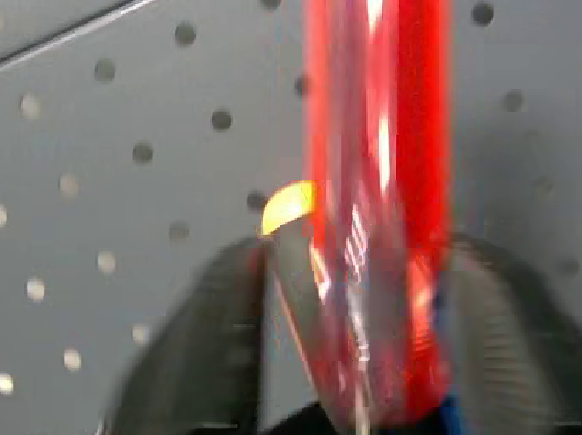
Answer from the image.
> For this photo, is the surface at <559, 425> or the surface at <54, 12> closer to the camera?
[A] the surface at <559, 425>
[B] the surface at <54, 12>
A
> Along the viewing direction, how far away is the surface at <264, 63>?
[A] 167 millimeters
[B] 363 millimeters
A
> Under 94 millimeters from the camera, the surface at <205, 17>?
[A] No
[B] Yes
A
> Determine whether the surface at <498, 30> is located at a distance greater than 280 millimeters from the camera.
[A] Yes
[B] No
B
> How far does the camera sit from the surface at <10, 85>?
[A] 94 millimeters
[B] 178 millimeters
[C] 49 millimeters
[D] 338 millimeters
B
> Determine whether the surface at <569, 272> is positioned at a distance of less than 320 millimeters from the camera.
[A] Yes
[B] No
A
